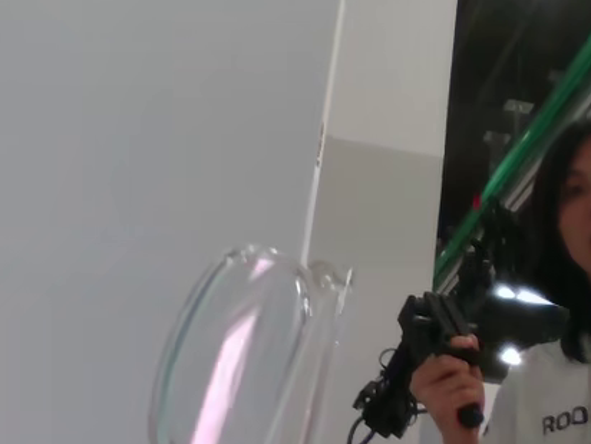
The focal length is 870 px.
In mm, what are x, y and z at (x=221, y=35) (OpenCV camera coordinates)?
(-78, -198, 930)

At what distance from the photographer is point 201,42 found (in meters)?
0.926

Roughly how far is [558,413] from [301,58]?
19.88 inches

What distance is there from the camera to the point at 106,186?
85.2 cm

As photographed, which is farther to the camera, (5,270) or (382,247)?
(382,247)

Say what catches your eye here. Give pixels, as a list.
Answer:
- person (585, 332)
- glasses (234, 375)

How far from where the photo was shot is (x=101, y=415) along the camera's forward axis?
766 millimetres

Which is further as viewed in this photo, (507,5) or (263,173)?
(507,5)

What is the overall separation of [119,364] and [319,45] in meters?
0.392

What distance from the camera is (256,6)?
0.949m

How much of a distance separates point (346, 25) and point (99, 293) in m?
1.545

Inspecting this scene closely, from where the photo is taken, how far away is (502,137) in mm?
5161

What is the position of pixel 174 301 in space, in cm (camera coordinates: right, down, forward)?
(-11.0, 7.2, 80.9)

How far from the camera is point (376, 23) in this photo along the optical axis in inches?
87.51

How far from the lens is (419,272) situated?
1962 millimetres

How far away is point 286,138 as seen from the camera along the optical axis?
885 mm

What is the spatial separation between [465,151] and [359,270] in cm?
364.7

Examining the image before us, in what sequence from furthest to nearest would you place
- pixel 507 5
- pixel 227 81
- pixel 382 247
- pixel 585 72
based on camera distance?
pixel 507 5
pixel 585 72
pixel 382 247
pixel 227 81
